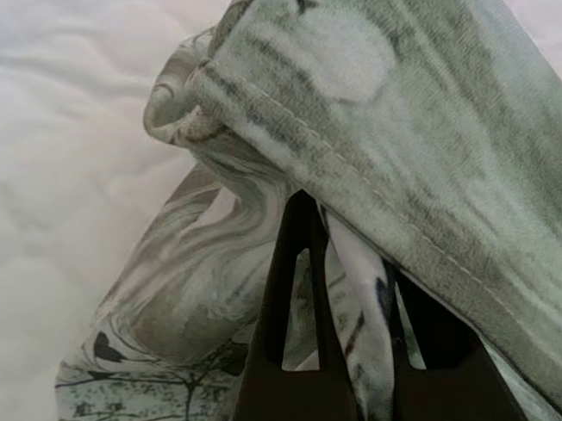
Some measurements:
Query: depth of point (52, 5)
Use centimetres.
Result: 41.3 cm
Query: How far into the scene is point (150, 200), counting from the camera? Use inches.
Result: 13.9 in
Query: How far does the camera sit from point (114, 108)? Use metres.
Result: 0.379 m
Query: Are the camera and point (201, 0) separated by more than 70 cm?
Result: no
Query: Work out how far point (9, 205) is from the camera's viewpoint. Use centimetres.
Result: 34.0 cm
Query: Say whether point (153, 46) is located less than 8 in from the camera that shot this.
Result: no
